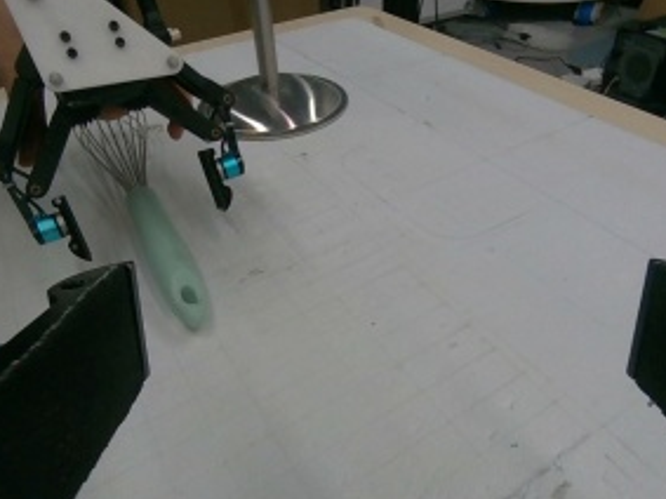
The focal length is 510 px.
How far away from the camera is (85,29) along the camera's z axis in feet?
0.768

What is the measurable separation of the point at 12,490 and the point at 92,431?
0.055 ft

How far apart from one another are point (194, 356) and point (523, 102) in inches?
15.22

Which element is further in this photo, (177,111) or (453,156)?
(453,156)

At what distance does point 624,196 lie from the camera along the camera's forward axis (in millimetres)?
360

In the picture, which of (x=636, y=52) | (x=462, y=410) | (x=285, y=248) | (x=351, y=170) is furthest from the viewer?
(x=636, y=52)

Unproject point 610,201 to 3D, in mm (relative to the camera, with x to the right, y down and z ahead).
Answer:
(193, -34, 356)

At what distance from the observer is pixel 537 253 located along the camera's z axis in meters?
0.318

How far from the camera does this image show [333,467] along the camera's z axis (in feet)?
0.717

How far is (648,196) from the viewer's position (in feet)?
1.177

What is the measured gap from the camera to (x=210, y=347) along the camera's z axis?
0.273 meters

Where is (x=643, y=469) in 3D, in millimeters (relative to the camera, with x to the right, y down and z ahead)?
(129, 92, 210)

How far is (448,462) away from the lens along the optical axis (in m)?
0.217

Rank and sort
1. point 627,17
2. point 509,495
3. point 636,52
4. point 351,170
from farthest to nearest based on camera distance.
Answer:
point 627,17
point 636,52
point 351,170
point 509,495

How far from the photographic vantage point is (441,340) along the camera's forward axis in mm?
269

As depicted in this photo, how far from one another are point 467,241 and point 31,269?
0.283m

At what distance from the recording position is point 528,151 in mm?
414

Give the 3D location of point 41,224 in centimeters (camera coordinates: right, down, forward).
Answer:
(-15.8, -1.3, 27.6)

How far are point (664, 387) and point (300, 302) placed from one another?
0.227 m

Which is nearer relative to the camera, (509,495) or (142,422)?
(509,495)

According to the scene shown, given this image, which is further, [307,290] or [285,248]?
[285,248]

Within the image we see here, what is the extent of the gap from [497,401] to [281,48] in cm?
52.7

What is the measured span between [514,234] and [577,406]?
0.129 m
